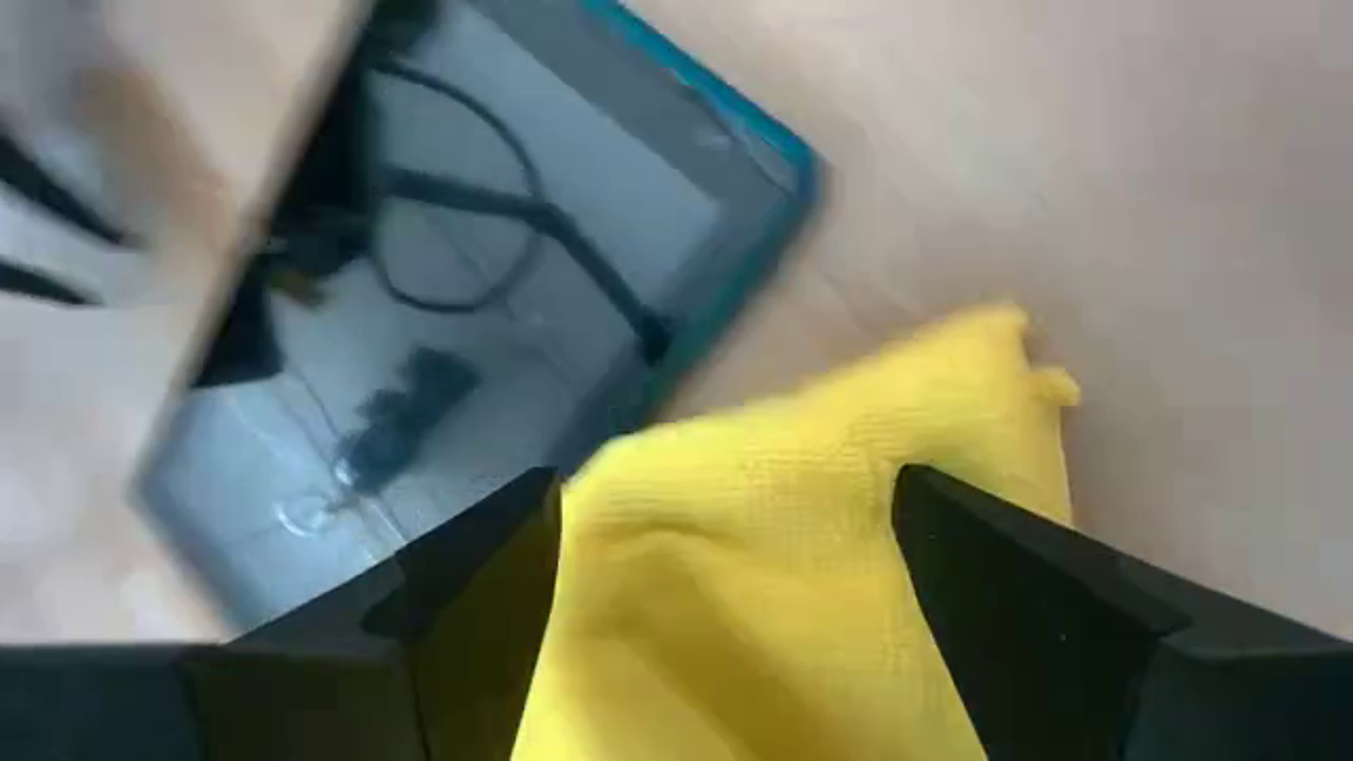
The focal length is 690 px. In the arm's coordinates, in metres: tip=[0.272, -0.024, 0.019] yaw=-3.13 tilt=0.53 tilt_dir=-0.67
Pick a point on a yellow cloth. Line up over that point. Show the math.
Yellow cloth: at (740, 647)
Going straight down, the gripper lands at: (755, 494)
Offset right in the image ≈ -0.003 m
Offset up in the image ≈ -0.028 m
Image right, in the arm's axes = (cos(yaw), sin(yaw)) = (cos(-3.13), sin(-3.13)) = (-1.000, -0.012)
Image up, in the arm's axes = (-sin(yaw), cos(yaw)) = (0.012, -1.000)
Move = offset right · image right + offset up · image up = -0.003 · (-1.000, -0.012) + (-0.028) · (0.012, -1.000) = (0.003, 0.028) m
Goal = tip + move = (0.272, -0.024) + (0.003, 0.028) = (0.275, 0.004) m
Distance to move = √(0.003² + 0.028²) = 0.028 m
Lined up before the move (within 0.02 m)? 0.028 ≥ 0.02, so no
